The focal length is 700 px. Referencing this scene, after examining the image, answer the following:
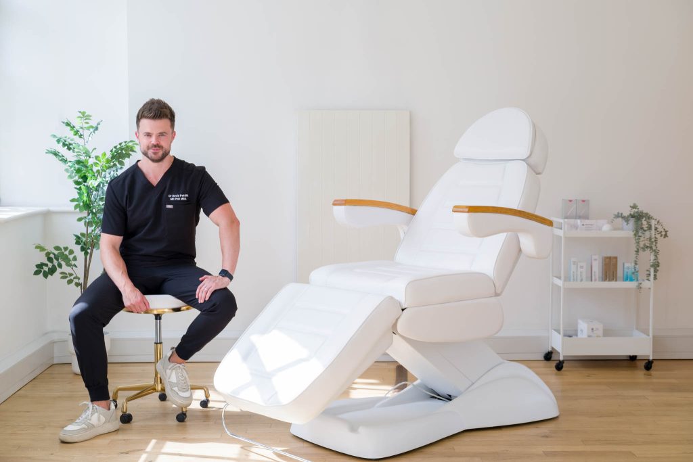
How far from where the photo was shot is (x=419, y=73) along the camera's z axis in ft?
11.9

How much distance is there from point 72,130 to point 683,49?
312 centimetres

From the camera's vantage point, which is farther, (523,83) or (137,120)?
(523,83)

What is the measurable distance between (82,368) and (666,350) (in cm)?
291

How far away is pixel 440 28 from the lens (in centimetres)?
362

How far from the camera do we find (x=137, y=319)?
362 centimetres

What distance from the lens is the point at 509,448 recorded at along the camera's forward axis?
7.69ft

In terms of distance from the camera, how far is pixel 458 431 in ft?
8.11

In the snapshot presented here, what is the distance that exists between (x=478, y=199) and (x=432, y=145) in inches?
38.4

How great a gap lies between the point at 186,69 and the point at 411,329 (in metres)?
2.01

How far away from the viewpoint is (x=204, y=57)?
11.7ft

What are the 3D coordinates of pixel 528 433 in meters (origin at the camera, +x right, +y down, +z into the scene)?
(0.64, 0.72, 2.49)

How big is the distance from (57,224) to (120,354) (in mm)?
731

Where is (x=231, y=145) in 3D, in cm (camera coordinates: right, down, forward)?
(-59, -44, 360)

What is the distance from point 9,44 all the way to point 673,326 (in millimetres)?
3815

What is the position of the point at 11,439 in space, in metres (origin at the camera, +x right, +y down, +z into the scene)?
(-1.16, 0.72, 2.44)

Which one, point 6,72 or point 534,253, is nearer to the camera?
point 534,253

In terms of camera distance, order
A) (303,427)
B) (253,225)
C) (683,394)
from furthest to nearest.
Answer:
(253,225), (683,394), (303,427)

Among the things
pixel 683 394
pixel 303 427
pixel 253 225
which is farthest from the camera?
pixel 253 225

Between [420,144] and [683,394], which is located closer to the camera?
[683,394]

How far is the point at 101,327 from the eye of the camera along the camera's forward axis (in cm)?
254

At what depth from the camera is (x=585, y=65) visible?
3662mm

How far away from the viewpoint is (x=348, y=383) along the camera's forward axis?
209 cm
